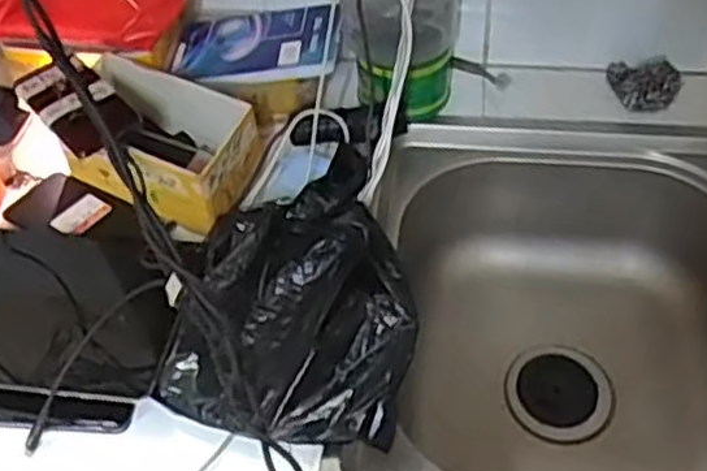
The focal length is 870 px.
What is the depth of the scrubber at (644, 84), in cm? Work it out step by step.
Edge pixels: (606, 82), (683, 82)
True span ≈ 8.0 cm
Span in the image = 683 - 606 = 77 px
Distance = focal length × true span / span in the image = 870 × 8.0 / 77 = 90.4 cm
